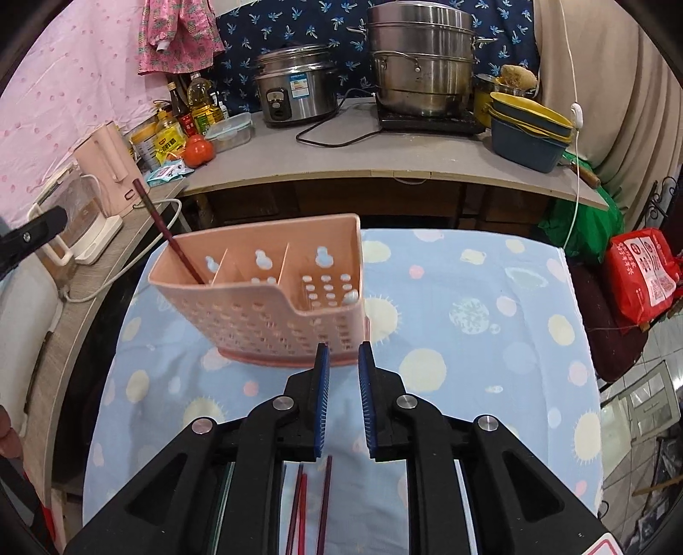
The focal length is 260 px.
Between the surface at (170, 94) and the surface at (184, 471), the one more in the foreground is the surface at (184, 471).
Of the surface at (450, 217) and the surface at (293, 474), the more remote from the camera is the surface at (450, 217).
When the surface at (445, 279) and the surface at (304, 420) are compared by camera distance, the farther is the surface at (445, 279).
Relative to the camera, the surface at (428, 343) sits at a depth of 27.8 cm.
